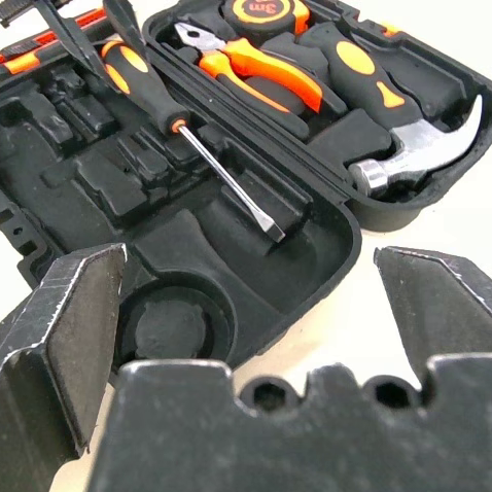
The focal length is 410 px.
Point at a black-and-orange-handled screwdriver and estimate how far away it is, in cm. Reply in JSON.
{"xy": [257, 20], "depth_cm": 29.1}
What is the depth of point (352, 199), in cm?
19.9
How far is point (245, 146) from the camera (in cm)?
22.8
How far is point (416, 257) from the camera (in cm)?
8.4
